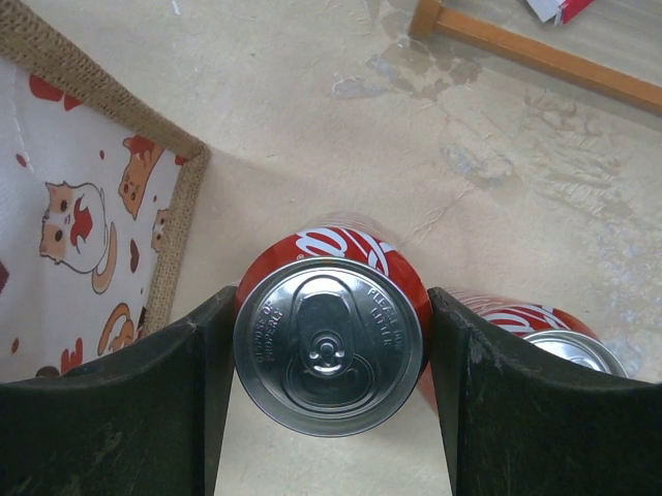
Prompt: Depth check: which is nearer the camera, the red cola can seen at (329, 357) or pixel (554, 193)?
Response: the red cola can seen at (329, 357)

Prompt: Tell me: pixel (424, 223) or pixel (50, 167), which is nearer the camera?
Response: pixel (50, 167)

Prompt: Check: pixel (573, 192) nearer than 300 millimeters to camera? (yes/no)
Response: yes

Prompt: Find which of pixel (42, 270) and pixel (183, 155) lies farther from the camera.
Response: pixel (183, 155)

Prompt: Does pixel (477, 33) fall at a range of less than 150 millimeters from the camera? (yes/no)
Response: no

